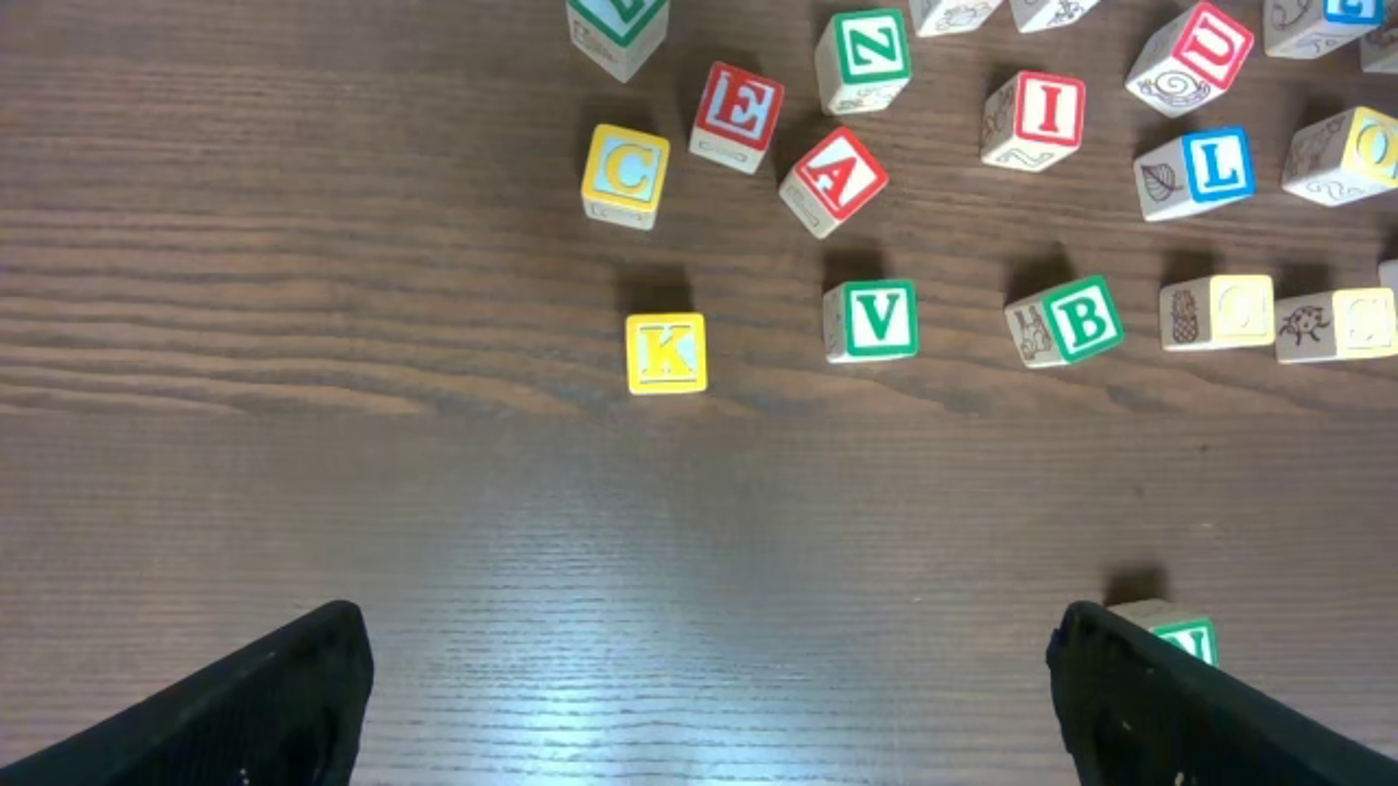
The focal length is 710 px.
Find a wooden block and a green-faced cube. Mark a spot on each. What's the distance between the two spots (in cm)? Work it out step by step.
Wooden block: pixel (628, 160), depth ≈ 27.4 cm
Green-faced cube: pixel (870, 306), depth ≈ 28.3 cm
Offset across the image ≈ 11.1 cm
Depth offset = 28.3 − 27.4 = 0.9 cm
Straight-line distance = √(offset across the image² + depth offset²) = √(11.1² + 0.9²) = 11.1 cm
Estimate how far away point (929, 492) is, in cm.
31.5
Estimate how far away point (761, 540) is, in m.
0.31
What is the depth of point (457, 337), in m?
0.29
